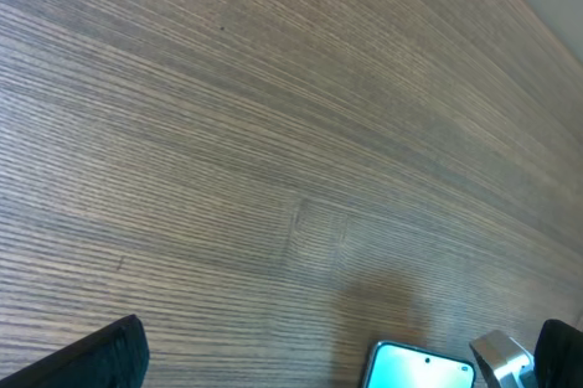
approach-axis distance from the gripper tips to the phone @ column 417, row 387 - 4.8 in
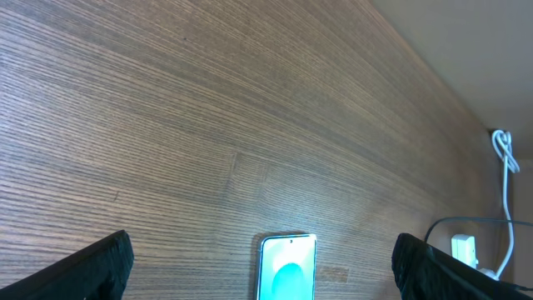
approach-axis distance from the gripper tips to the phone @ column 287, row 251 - 4.8 in
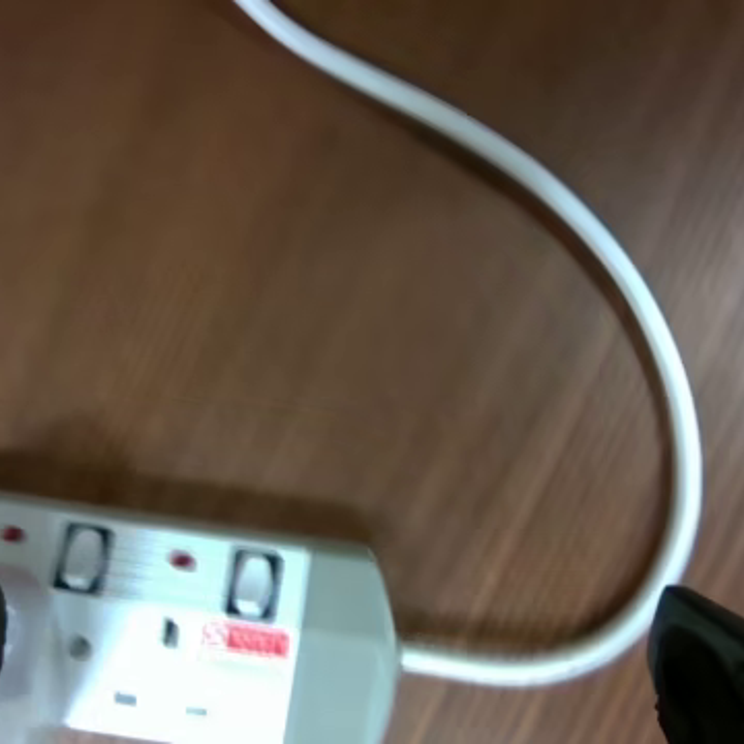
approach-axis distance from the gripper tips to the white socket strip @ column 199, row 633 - 3.2 in
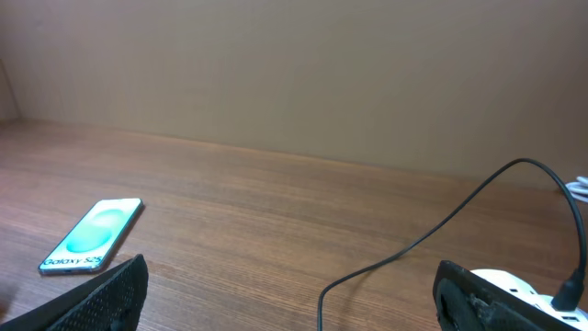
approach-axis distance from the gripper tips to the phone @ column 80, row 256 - 7.8 in
